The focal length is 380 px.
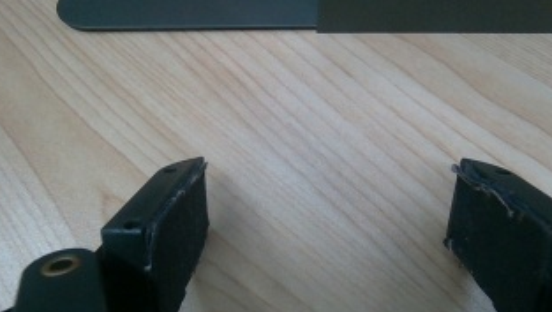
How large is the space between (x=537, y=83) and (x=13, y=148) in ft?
0.576

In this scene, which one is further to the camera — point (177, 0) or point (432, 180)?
point (177, 0)

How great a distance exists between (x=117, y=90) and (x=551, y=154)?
0.143m

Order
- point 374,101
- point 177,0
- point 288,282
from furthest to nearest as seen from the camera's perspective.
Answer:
point 177,0
point 374,101
point 288,282

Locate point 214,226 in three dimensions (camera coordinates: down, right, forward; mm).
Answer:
(20, -17, 108)

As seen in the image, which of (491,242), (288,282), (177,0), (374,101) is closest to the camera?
(491,242)

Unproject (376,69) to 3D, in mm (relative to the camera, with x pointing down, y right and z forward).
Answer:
(-30, 36, 135)

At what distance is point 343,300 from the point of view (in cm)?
9.6

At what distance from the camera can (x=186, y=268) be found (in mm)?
78

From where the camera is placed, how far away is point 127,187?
0.115 meters

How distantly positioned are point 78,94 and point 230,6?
6.5 centimetres

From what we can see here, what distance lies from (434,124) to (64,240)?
11.7 cm

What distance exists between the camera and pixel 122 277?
6.4 cm

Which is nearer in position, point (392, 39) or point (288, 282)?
point (288, 282)

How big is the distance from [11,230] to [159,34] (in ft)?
0.273

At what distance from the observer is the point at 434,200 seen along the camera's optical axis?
0.359ft

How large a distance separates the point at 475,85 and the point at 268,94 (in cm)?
7.1

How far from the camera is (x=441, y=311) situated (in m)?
0.094

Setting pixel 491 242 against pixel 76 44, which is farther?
pixel 76 44

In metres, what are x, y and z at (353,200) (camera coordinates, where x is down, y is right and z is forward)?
(0.013, 0.023, 0.110)

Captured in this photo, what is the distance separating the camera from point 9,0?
0.528 feet

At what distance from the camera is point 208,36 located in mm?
146

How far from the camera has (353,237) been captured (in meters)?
0.105
